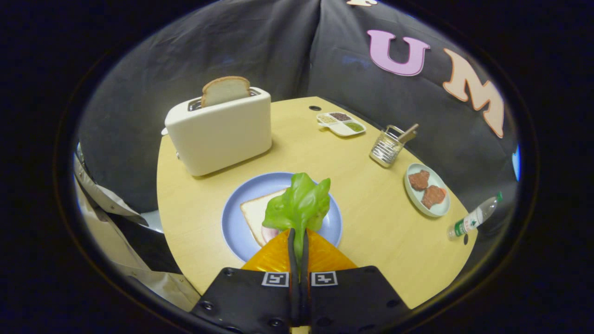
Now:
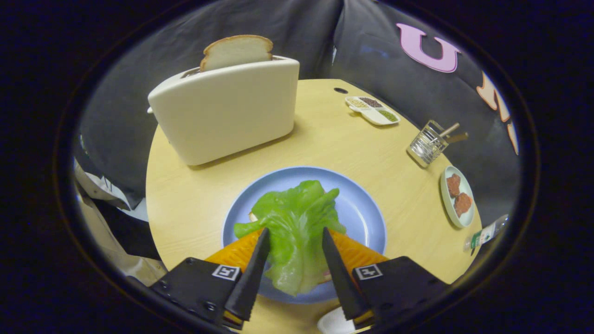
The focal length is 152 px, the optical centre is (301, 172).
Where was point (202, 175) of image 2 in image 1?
[204, 183]
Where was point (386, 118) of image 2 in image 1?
[352, 129]
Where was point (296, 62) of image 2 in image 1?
[268, 96]
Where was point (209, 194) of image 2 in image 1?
[211, 196]
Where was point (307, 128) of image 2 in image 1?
[283, 144]
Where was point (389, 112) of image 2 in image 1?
[356, 123]
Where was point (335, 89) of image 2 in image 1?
[310, 107]
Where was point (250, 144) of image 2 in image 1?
[240, 158]
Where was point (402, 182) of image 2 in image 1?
[363, 180]
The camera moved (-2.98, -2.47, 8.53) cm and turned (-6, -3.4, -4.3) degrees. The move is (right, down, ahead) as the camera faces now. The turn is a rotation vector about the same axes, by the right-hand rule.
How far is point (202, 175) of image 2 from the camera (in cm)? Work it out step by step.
Same point in image 1: (204, 183)
Lens distortion: too large to triangulate
Estimated depth ~ 22.7 cm
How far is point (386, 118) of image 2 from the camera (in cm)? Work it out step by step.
Same point in image 1: (352, 129)
Lens distortion: too large to triangulate
Estimated depth ~ 37.2 cm
